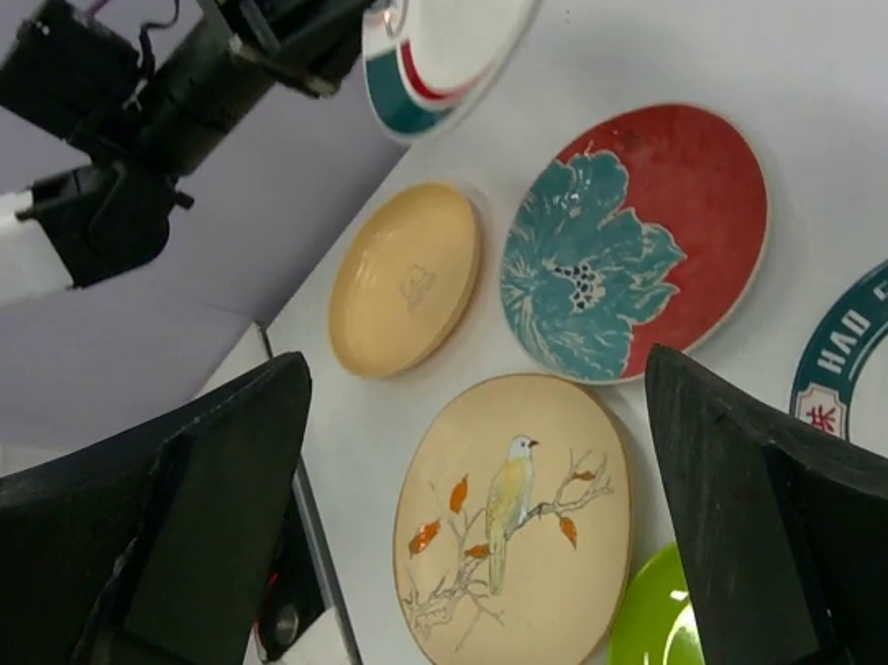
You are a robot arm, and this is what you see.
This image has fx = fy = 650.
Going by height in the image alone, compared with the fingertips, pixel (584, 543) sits lower.
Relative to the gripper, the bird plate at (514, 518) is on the right.
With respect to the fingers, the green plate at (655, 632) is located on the right.
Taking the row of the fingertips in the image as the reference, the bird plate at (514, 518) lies below it.
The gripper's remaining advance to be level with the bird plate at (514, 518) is 0.076 meters.
